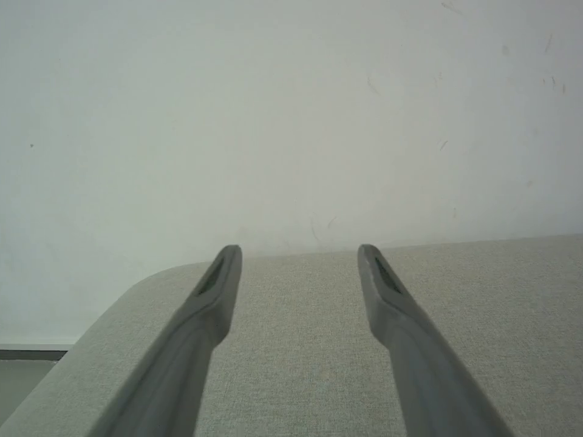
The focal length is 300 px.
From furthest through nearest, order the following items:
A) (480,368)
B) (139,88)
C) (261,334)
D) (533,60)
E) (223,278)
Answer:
1. (139,88)
2. (533,60)
3. (261,334)
4. (480,368)
5. (223,278)

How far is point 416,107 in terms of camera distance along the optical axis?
46.7 centimetres

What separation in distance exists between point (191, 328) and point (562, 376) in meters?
0.26

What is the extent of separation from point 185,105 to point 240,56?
0.13 m

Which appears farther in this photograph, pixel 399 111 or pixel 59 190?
pixel 59 190

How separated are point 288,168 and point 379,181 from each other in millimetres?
167

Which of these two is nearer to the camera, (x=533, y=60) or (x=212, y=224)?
(x=533, y=60)

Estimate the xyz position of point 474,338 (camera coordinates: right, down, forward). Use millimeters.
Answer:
(150, 99, 236)

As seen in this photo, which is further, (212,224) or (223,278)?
(212,224)

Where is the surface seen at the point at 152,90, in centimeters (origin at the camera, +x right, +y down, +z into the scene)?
(-23.8, -22.0, 51.3)

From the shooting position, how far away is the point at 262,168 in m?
0.55

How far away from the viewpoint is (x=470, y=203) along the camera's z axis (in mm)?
522

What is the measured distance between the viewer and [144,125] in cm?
54.2

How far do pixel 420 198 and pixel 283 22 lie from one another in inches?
14.70

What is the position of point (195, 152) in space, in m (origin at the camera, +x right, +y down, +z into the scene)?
(-0.174, -0.122, 0.551)

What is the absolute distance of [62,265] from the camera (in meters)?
0.72

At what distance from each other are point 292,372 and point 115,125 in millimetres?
526

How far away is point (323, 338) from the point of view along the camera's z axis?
281 millimetres

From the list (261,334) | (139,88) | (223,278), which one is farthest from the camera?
(139,88)

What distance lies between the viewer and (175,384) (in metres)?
0.06

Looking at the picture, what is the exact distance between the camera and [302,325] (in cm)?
30.6

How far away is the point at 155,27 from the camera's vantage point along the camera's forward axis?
1.541 feet

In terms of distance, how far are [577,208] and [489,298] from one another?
0.41 metres
